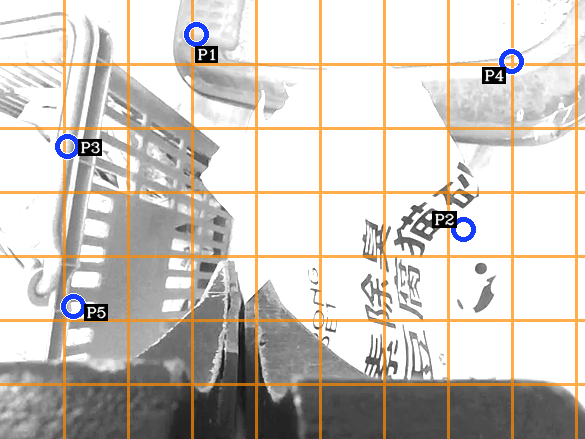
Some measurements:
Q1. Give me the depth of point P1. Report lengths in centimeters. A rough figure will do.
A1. 42

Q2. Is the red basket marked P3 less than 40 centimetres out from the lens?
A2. yes

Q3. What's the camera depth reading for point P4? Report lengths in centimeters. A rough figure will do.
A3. 28

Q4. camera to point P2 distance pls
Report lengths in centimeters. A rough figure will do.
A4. 24

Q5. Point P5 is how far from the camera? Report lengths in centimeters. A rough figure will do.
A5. 27

